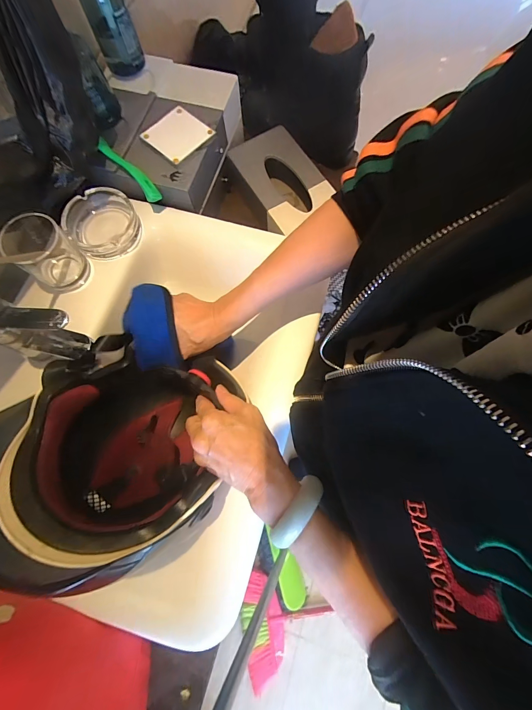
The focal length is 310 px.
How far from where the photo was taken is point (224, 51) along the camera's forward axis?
740 mm

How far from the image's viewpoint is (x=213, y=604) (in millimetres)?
376

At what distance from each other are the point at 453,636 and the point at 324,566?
13.2 cm

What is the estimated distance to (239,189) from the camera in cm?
62.9

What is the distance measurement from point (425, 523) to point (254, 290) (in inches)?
10.82

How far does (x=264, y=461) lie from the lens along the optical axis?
29.4cm

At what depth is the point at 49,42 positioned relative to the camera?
35.3cm

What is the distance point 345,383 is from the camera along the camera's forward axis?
18.8 cm

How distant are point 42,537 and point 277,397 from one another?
0.916 ft

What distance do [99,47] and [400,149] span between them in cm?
57.6

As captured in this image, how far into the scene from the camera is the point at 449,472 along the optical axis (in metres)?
0.14

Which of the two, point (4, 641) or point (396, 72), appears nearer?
point (4, 641)

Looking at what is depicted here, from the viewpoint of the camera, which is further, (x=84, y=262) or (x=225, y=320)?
(x=84, y=262)

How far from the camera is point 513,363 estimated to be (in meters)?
0.12

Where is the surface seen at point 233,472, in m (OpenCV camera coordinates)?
(-0.031, 0.113, 0.302)

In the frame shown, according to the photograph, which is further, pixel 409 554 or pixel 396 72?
pixel 396 72

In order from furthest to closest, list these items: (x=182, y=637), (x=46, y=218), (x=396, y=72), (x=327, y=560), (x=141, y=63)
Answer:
(x=396, y=72), (x=141, y=63), (x=46, y=218), (x=182, y=637), (x=327, y=560)

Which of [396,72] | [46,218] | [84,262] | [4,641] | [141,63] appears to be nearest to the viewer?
[4,641]

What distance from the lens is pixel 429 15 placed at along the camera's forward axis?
1192 millimetres

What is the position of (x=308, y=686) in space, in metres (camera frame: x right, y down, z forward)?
(0.132, 1.019, 0.964)

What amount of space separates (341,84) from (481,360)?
575mm

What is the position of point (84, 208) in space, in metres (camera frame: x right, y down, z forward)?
(-0.279, -0.226, 0.481)

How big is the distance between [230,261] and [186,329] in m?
0.22
